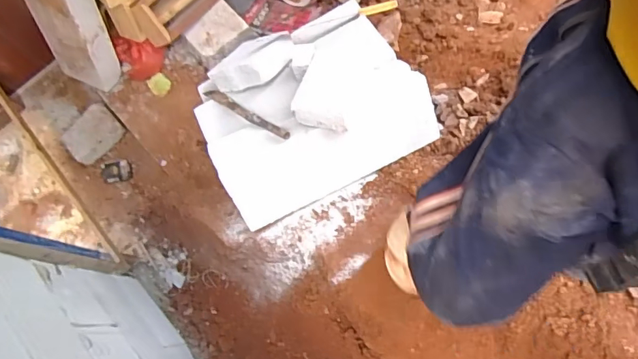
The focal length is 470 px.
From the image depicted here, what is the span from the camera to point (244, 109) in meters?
1.340

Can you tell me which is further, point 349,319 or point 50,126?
point 50,126

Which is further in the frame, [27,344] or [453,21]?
[453,21]

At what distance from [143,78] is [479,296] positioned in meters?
1.477

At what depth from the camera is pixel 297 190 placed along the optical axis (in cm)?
130.4

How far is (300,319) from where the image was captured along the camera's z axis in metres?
1.351

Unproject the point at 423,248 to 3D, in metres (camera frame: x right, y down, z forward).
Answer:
(0.139, 0.092, 0.630)

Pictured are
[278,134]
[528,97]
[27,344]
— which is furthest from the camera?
[278,134]

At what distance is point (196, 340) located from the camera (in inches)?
62.13

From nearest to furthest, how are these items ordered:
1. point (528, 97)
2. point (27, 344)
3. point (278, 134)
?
point (528, 97), point (27, 344), point (278, 134)

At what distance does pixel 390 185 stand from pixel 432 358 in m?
0.468

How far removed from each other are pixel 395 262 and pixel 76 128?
4.305 feet

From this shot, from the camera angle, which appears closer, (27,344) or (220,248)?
(27,344)

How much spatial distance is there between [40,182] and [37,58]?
47.4 cm

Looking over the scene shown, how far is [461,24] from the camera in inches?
65.70

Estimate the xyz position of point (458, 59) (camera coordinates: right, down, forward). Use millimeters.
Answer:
(468, -402, 1590)

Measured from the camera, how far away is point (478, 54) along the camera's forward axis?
5.201ft

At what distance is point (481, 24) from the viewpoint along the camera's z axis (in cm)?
165.6

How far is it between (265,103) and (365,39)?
14.15 inches

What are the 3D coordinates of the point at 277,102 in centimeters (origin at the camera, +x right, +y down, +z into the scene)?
(-11.9, -22.2, 136.3)

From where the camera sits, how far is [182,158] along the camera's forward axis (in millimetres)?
1662

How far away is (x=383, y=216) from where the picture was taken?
50.51 inches

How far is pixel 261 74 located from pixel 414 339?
0.813 metres
